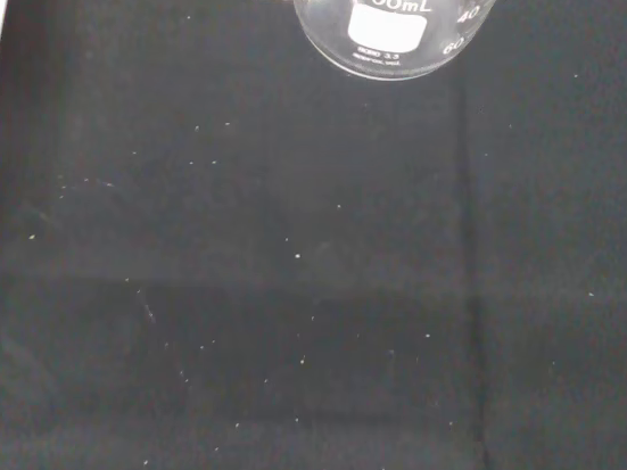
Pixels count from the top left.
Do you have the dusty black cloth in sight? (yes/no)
Yes

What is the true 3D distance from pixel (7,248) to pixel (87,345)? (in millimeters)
61 mm

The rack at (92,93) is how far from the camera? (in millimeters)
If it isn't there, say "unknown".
unknown

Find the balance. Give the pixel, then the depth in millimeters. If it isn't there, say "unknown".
unknown

